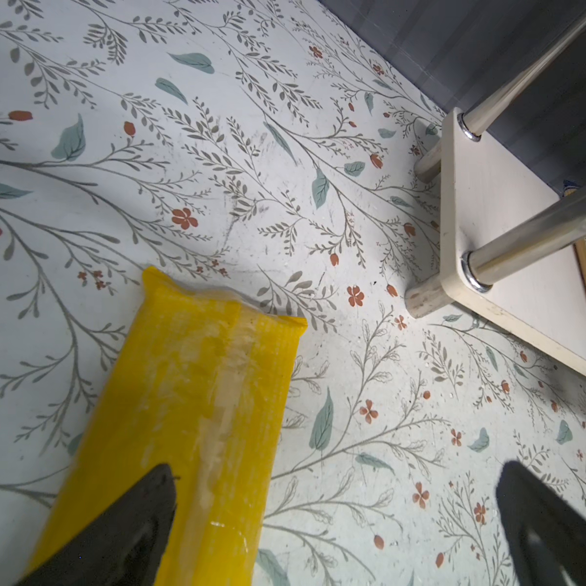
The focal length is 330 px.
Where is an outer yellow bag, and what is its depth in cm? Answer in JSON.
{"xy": [191, 406], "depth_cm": 14.5}
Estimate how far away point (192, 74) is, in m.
0.248
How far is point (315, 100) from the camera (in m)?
0.315
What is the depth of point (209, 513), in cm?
13.3
